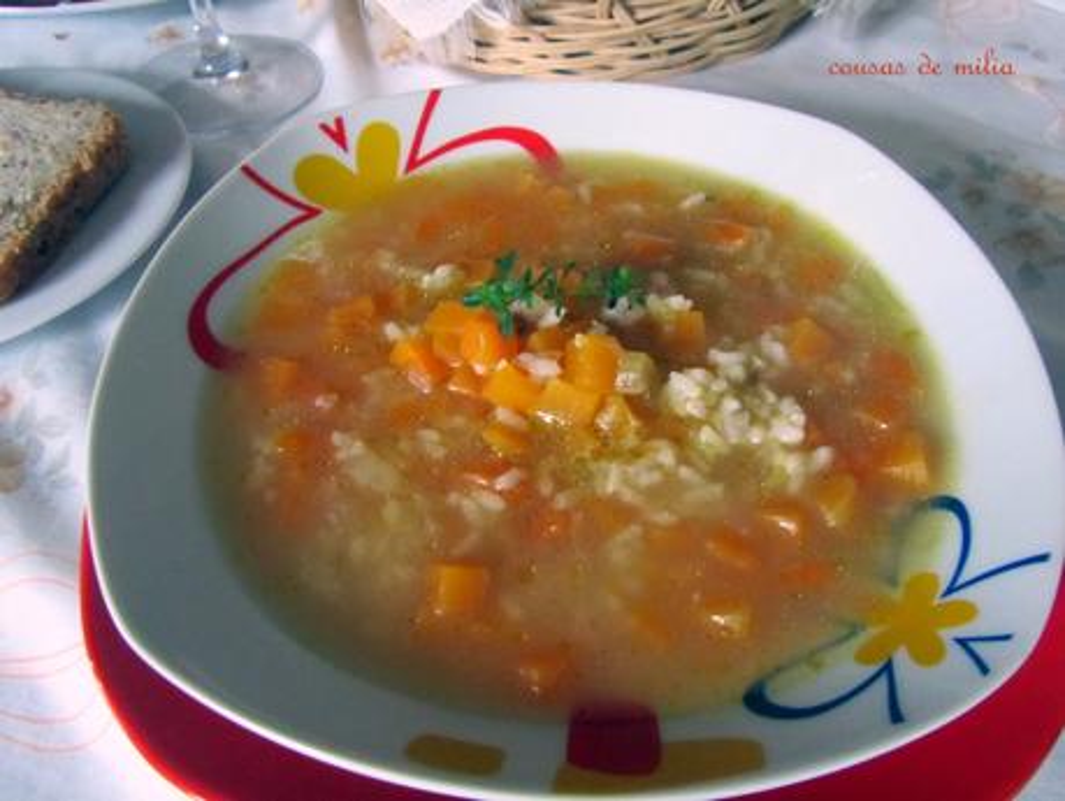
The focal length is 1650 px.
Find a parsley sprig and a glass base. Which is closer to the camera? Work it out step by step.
Parsley sprig: pixel (553, 289), depth: about 43.9 cm
Glass base: pixel (242, 89), depth: about 57.3 cm
Depths: 43.9 < 57.3
Answer: parsley sprig
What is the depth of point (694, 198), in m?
0.491
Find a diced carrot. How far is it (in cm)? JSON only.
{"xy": [567, 405], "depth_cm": 41.6}
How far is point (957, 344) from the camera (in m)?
0.431
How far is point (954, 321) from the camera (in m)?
0.435
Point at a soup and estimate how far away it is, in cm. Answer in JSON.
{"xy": [574, 433], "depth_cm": 41.8}
